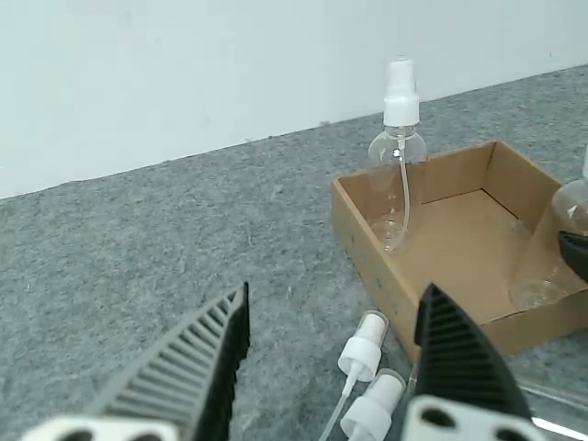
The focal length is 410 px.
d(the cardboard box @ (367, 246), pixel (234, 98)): 26 cm
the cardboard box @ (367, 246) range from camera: 27 cm
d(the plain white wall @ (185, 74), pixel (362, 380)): 33 cm
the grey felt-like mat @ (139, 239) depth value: 35 cm
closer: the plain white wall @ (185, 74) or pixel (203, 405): pixel (203, 405)
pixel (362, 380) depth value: 23 cm
